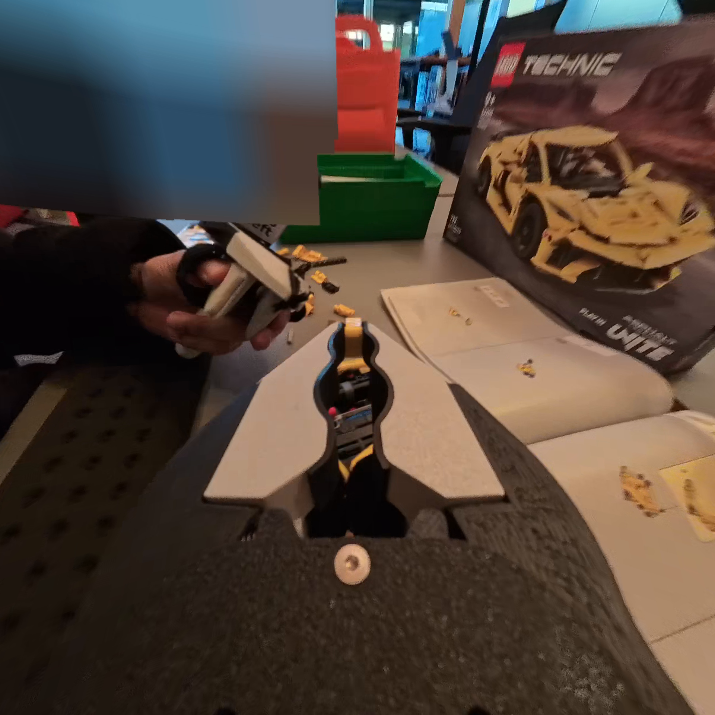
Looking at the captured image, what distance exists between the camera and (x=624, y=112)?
0.289m

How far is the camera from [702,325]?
0.269m

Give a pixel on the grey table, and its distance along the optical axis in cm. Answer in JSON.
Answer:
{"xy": [387, 267], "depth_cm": 47.7}

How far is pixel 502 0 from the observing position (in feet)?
14.376

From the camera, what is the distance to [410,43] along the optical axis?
4890 mm

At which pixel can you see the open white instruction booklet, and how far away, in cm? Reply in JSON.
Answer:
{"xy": [503, 348], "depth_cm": 32.4}

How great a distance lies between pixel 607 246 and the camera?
0.323 meters

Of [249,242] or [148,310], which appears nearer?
[249,242]

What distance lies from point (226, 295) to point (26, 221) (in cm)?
286.3

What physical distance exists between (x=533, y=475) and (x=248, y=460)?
66 mm

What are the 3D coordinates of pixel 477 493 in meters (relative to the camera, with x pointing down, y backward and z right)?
(0.029, -0.064, 0.026)

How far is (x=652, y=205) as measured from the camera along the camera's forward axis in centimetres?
28.3

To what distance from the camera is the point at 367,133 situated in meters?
0.905

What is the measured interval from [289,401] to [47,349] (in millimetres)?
353

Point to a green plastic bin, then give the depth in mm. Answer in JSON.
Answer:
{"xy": [367, 201], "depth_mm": 487}

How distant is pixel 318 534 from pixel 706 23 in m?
0.473

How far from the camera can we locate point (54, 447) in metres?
0.211

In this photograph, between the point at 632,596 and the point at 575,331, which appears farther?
the point at 575,331

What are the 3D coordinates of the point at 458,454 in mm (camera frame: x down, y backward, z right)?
(24, -73, 24)

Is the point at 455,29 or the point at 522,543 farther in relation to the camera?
the point at 455,29
